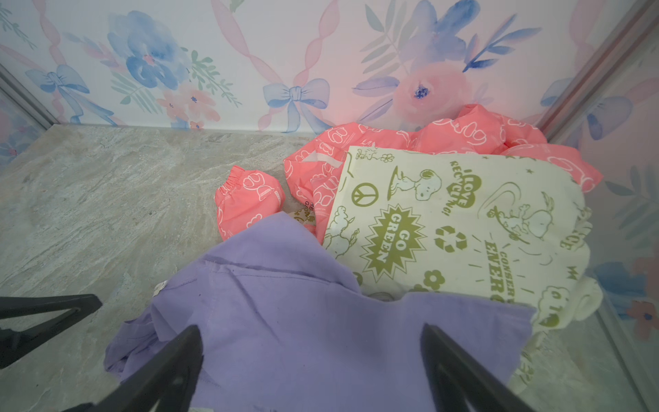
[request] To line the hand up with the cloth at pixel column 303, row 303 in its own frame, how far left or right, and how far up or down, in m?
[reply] 0.007 to the left, 0.081 down
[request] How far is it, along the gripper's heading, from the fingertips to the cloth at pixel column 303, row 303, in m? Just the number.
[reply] 0.089
